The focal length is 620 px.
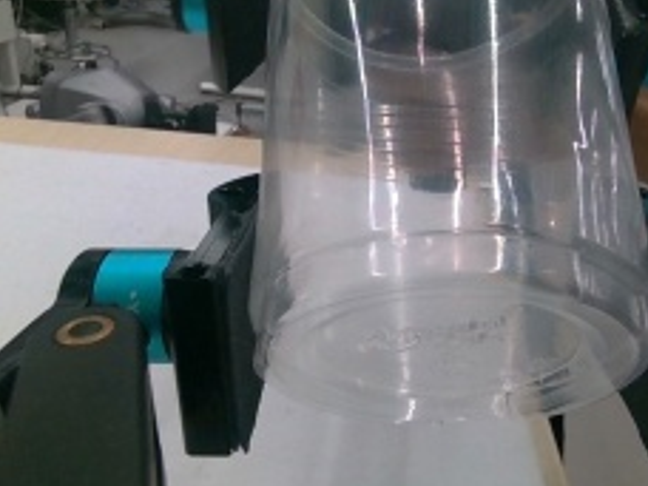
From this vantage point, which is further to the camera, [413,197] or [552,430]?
[552,430]

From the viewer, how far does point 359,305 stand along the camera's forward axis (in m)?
0.08

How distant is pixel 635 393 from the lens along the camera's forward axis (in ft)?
0.30

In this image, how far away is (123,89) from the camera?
196.8cm

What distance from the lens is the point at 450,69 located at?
83mm

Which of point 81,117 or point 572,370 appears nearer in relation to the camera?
point 572,370

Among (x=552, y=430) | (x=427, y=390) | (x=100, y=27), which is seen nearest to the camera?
(x=427, y=390)

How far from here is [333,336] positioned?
3.35 inches

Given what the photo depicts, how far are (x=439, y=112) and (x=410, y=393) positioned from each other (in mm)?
43

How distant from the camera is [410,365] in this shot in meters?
0.09

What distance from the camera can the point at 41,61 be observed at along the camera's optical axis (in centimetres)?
286.5

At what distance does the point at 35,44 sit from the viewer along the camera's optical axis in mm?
2903

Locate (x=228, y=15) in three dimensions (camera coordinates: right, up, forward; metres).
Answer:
(-0.021, 0.052, 0.139)

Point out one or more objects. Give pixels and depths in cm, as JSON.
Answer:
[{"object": "cup", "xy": [453, 160], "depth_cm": 7.9}]

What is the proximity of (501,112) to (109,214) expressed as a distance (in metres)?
0.41

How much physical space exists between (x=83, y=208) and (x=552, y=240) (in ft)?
1.40

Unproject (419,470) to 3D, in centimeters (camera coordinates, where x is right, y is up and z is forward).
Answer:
(4.1, -9.7, 26.4)
